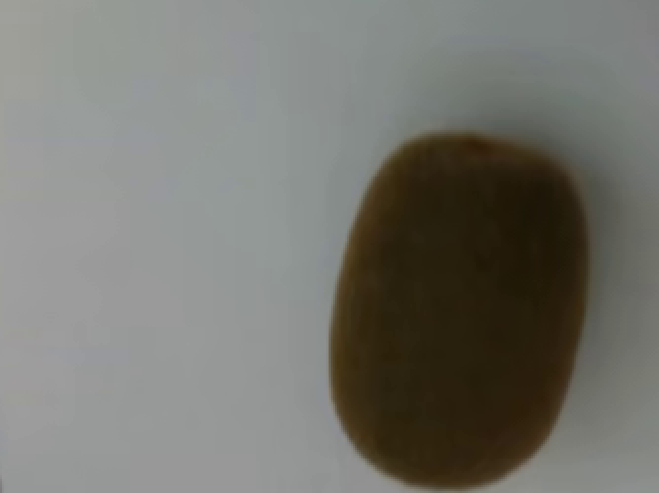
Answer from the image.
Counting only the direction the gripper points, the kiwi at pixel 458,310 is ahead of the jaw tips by 115 millimetres.
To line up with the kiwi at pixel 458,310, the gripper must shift right.
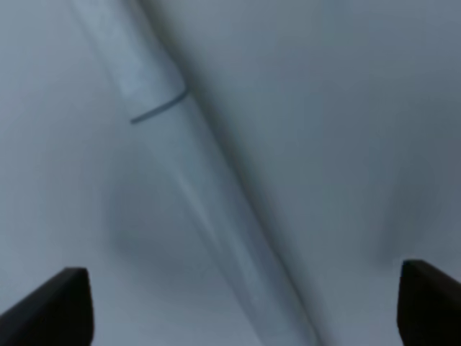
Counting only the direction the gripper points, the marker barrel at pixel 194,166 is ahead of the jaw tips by 16 millimetres.
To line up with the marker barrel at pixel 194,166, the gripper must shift left.
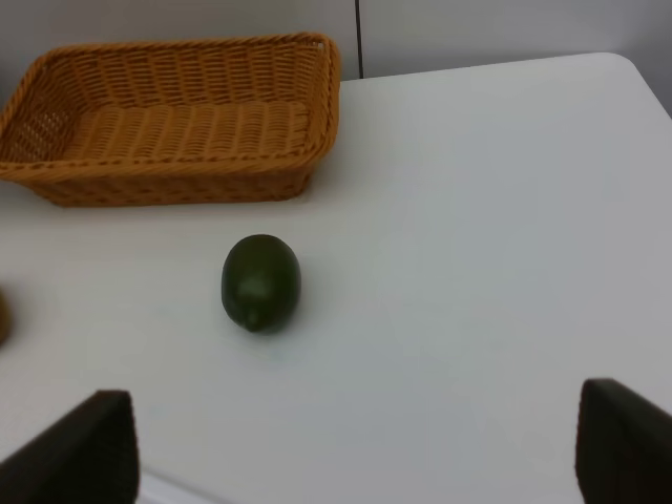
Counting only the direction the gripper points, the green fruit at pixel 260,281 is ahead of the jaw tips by 279 millimetres.
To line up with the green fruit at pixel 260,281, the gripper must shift left.
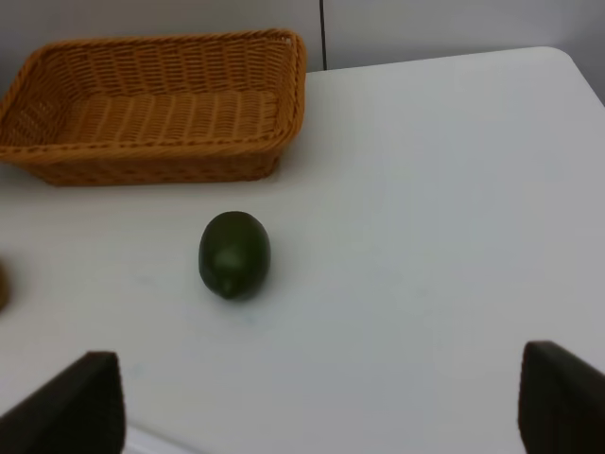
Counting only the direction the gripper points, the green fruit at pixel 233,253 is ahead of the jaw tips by 279 millimetres.
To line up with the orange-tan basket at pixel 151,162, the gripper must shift left.
